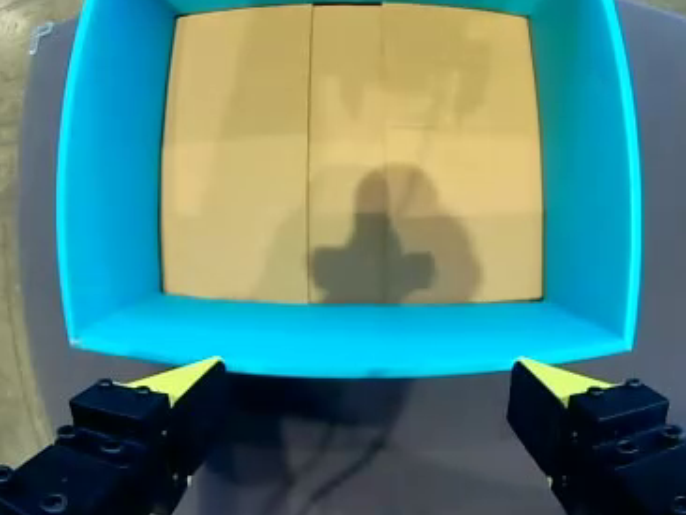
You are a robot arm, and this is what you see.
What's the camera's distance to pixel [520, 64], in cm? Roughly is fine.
Its depth is about 31 centimeters.
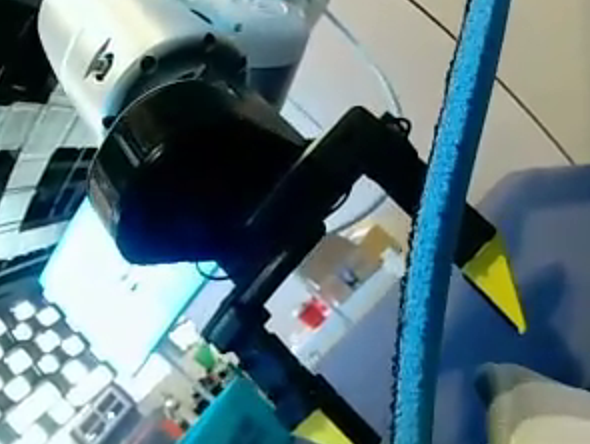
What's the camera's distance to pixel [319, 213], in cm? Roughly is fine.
Its depth is about 18 centimeters.
